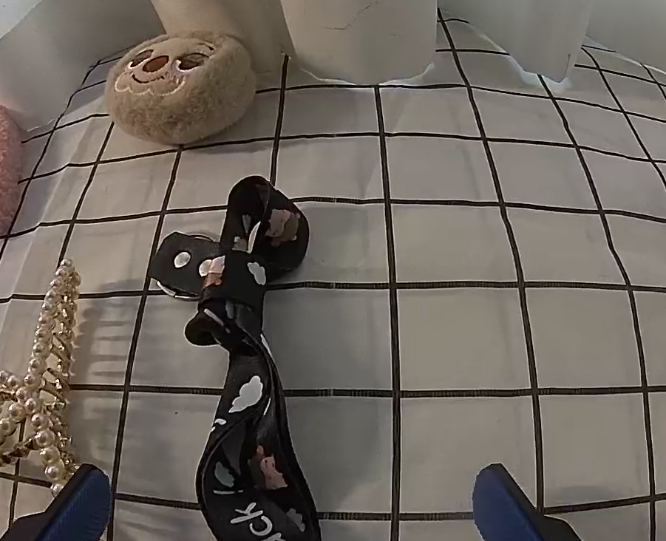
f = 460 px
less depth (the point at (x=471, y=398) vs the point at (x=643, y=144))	The point at (x=471, y=398).
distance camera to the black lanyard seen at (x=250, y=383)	12.6 centimeters.
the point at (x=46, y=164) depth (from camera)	21.4 centimeters.
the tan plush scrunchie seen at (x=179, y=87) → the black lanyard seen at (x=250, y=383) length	12.8 centimeters.
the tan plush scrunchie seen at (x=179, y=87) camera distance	17.4 centimeters.
